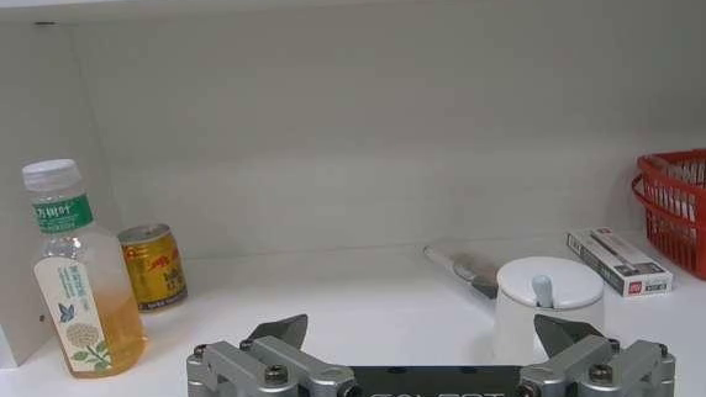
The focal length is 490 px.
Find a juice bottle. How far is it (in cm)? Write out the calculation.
Position in the image: (73, 281)
Endpoints: (49, 161), (110, 375)
Size in pixels = √((110 - 49)² + (375 - 161)²) = 223 px
Real size ≈ 20.6 cm
Distance from the camera = focal length · real size / size in pixels = 490 · 20.6 / 223 = 45.3 cm
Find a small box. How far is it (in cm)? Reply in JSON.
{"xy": [618, 263], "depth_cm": 57.1}
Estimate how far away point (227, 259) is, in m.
0.701
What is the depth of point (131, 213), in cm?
68.6
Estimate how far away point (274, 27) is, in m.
0.607
